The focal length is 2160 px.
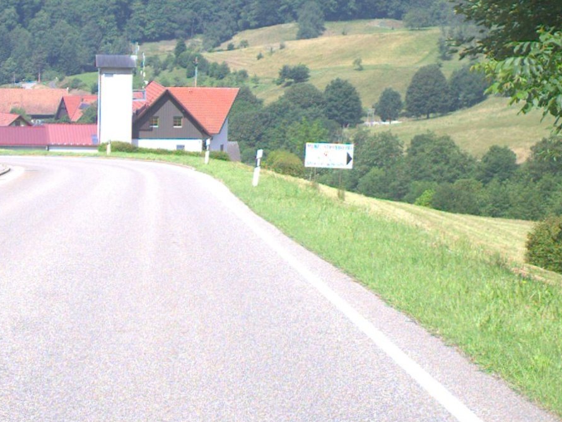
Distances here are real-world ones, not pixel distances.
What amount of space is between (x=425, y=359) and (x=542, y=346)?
0.80 metres

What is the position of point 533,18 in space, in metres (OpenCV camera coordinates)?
(2.87, -2.18, 24.76)

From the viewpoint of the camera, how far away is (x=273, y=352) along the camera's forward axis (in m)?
14.8

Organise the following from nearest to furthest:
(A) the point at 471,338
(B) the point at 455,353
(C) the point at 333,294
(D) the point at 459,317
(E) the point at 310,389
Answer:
(E) the point at 310,389 → (B) the point at 455,353 → (A) the point at 471,338 → (D) the point at 459,317 → (C) the point at 333,294

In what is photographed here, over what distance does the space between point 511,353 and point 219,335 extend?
2395mm

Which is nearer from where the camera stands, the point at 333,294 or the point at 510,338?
the point at 510,338

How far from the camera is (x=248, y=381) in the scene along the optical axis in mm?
13077

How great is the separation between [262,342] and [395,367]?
1.65 m

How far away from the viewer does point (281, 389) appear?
12690mm

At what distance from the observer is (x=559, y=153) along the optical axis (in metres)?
22.6

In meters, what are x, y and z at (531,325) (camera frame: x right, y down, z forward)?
(1.78, 0.81, 15.52)

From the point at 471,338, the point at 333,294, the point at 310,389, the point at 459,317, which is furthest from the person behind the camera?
the point at 333,294

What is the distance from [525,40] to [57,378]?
13.5m

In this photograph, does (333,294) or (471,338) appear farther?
(333,294)

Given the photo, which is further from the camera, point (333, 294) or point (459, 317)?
point (333, 294)

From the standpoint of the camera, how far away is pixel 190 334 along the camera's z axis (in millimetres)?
15940

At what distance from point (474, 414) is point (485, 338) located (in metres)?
3.76

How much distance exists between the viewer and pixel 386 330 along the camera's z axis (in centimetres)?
1663

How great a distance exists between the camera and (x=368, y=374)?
13.6m

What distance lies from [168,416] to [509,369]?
315cm

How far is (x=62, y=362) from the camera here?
14.0 meters

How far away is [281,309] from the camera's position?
18.3m

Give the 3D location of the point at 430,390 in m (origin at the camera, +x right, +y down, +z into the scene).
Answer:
(0.88, 1.05, 12.85)
